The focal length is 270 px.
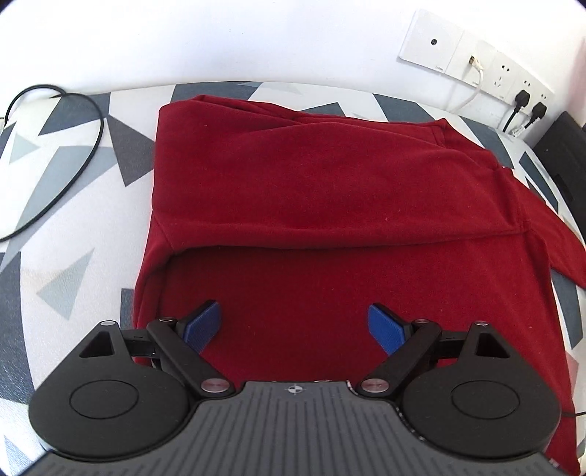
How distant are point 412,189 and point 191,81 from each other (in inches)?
11.34

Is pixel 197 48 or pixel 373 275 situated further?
pixel 197 48

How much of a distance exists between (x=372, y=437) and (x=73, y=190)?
0.264 metres

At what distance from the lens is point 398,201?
0.198m

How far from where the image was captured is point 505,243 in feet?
0.701

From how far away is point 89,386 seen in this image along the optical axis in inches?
1.90

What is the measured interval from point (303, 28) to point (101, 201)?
28.3cm

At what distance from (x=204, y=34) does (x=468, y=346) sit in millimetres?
357

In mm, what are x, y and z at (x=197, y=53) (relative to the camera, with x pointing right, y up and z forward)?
(-115, 224, 256)

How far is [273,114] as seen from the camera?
0.689ft

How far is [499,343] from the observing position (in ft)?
0.231

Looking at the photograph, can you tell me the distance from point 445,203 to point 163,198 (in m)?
0.219

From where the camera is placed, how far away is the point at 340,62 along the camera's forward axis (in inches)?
11.61

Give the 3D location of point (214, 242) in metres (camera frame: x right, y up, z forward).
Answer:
(-0.048, 0.000, 0.159)

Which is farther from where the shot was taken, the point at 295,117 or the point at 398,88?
the point at 398,88

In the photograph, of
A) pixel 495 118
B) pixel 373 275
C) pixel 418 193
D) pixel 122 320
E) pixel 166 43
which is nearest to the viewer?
pixel 122 320

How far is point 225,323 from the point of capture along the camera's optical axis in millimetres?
148

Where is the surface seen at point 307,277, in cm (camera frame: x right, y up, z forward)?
(0.8, -2.2, 16.9)

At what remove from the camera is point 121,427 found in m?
0.039

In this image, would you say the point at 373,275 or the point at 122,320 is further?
the point at 373,275

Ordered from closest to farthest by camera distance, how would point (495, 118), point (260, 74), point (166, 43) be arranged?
point (166, 43), point (260, 74), point (495, 118)

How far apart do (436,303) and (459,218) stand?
8.1 centimetres

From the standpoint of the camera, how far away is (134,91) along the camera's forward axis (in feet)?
0.854
